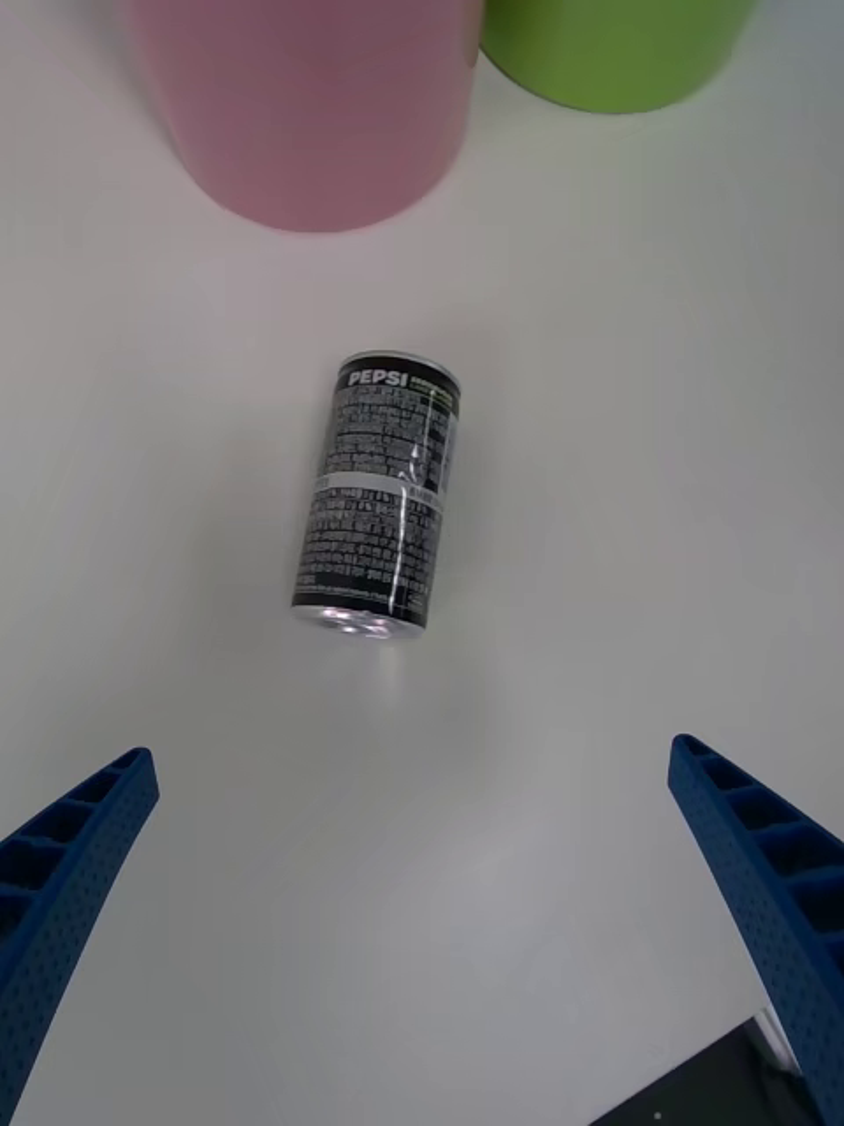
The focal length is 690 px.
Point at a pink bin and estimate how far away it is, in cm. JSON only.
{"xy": [294, 115], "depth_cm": 26.3}
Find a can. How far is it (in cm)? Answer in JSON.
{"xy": [378, 495], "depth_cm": 25.2}
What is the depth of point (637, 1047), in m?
0.251
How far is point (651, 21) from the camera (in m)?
0.305
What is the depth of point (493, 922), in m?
0.258
